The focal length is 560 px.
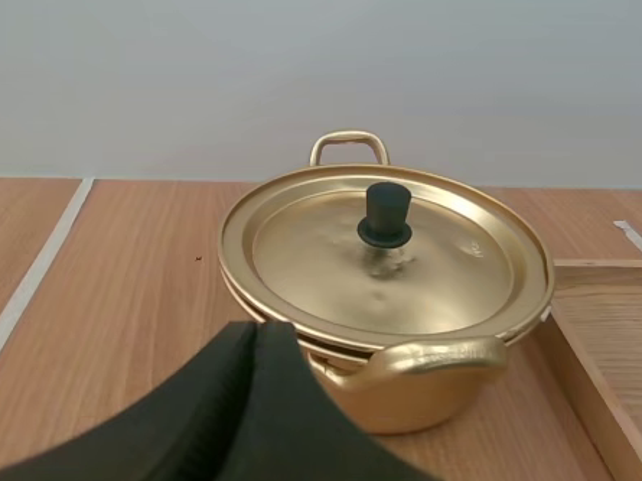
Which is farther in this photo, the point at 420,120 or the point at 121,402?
the point at 420,120

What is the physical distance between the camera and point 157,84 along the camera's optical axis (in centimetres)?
43.9

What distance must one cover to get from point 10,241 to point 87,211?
0.197ft

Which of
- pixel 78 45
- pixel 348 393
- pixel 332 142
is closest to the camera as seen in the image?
pixel 348 393

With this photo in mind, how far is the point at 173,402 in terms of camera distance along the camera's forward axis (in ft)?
0.27

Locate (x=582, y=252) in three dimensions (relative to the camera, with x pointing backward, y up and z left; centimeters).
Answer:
(-43.0, -0.9, -20.0)

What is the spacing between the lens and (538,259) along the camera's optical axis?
28.7 centimetres

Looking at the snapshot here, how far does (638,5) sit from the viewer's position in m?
0.43

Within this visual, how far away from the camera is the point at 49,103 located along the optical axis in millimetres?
441

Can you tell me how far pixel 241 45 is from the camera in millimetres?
426

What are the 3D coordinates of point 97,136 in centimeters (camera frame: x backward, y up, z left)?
(-46.0, 8.6, 18.6)

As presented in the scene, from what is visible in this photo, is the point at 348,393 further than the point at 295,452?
Yes

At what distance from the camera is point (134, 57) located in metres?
0.43

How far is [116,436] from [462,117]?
445 mm

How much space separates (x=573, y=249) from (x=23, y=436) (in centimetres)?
38.1

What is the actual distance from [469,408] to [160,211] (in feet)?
0.90

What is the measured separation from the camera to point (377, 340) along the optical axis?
8.84 inches

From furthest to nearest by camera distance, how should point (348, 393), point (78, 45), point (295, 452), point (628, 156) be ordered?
point (628, 156), point (78, 45), point (348, 393), point (295, 452)

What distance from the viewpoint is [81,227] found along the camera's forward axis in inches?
16.42

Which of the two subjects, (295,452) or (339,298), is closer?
(295,452)

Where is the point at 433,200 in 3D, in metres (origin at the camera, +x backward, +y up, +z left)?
(-0.341, 0.025, -0.068)

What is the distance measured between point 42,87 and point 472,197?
0.34m

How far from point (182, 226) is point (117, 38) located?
151 millimetres
